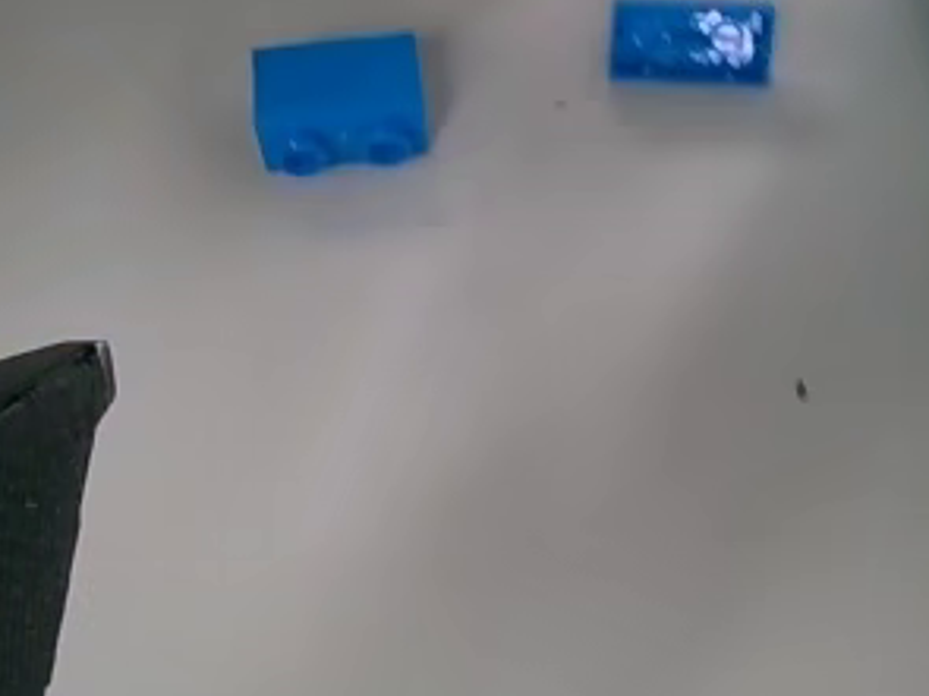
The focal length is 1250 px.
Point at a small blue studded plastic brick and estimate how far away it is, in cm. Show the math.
Location: (662, 39)
Opposite edges: (613, 39), (773, 43)
Span in pixels = sqrt((773 - 613)^2 + (43 - 39)^2) = 160 px
Physical span: about 3.0 cm
Distance from the camera = focal length * physical span / span in pixels = 1250 * 3.0 / 160 = 23.4 cm
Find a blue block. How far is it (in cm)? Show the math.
Location: (341, 102)
Opposite edges: (253, 114), (422, 95)
Span in pixels = sqrt((422 - 253)^2 + (114 - 95)^2) = 170 px
Physical span: about 3.1 cm
Distance from the camera = focal length * physical span / span in pixels = 1250 * 3.1 / 170 = 22.8 cm
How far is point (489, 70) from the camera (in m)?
0.249
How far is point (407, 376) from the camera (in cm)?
21.3
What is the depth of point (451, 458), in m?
0.205
